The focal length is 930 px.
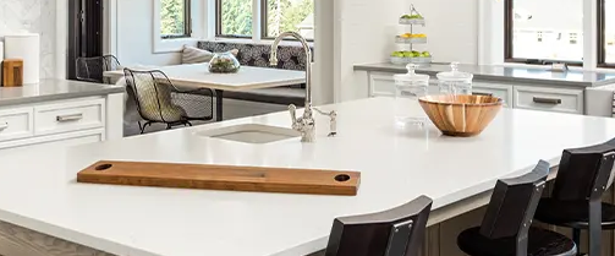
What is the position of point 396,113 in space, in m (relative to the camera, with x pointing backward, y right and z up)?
(-4.05, 0.37, 0.06)

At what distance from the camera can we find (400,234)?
2020 mm

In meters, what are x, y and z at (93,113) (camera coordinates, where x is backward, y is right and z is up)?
(-4.69, -1.09, 0.07)

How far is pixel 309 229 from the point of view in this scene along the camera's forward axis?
2.03 m

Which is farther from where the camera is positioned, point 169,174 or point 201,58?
point 201,58

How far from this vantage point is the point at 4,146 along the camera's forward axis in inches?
167

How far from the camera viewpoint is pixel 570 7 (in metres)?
6.35

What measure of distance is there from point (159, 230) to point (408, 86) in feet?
6.64

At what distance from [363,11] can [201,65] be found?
1975 millimetres

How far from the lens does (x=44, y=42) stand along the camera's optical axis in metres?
5.14

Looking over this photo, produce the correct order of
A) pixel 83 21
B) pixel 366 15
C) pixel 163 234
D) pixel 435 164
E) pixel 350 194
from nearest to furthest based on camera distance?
pixel 163 234 < pixel 350 194 < pixel 435 164 < pixel 366 15 < pixel 83 21

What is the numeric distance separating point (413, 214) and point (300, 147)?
1070mm

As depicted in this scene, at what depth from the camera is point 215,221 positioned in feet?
6.80

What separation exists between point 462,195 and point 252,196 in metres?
0.57

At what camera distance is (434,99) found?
360 centimetres

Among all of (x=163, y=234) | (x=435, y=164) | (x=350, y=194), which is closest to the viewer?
(x=163, y=234)

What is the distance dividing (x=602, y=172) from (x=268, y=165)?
1040mm

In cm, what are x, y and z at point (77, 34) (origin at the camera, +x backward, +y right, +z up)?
(-787, -198, 80)

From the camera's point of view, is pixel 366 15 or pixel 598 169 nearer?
pixel 598 169

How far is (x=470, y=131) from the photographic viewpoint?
3.43m

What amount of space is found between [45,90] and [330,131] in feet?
6.08

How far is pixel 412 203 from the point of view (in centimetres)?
213
